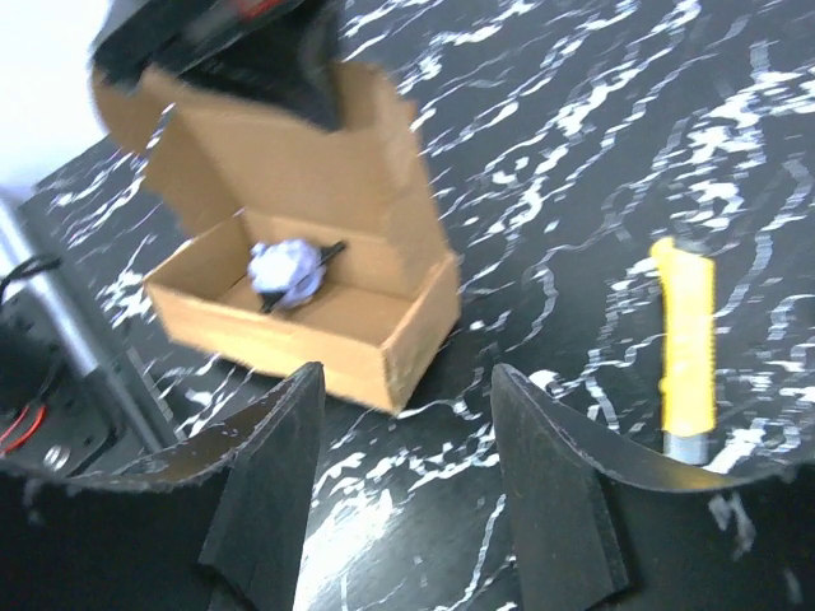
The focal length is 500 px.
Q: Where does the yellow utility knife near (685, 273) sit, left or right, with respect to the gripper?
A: Right, that's it.
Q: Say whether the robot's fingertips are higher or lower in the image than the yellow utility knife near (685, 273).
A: The robot's fingertips are lower in the image.
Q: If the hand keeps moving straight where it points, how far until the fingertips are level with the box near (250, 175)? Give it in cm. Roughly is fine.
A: 20 centimeters more.
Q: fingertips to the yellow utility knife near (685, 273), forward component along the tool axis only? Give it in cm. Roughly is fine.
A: Still 13 centimeters.
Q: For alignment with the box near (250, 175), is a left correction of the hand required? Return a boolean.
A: true
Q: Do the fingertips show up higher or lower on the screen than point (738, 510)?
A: The fingertips are higher in the shot.
